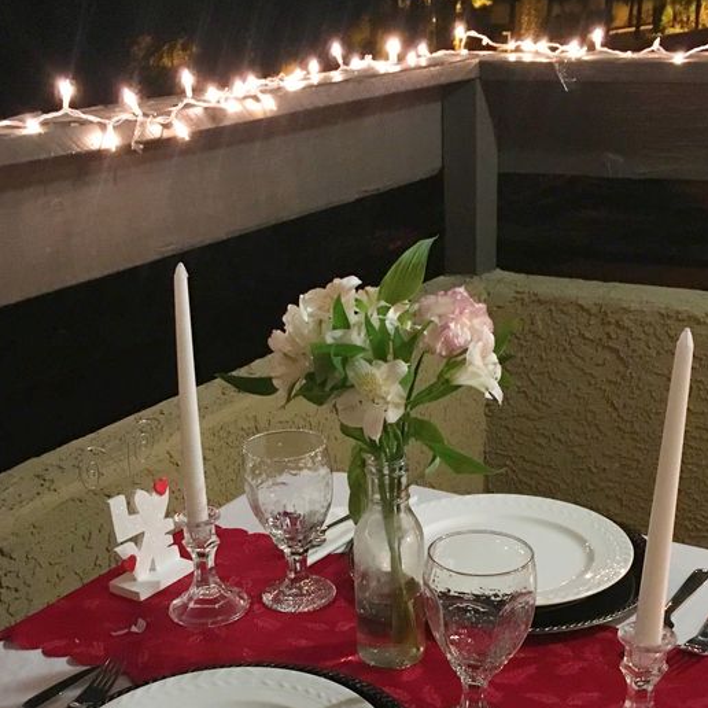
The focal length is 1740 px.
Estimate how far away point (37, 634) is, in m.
1.56
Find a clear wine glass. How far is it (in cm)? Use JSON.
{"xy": [476, 630], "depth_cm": 133.6}
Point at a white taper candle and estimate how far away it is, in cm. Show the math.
Pixel: (664, 500)
Edge pixels: (645, 642), (686, 329)
Size in the image = √((686 − 645)² + (642 − 329)²) = 316 px
True size ≈ 23.5 cm
Distance from the camera = focal length × true size / size in the image = 1740 × 23.5 / 316 = 129.4 cm
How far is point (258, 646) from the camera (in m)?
1.53
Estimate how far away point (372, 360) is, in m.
1.36
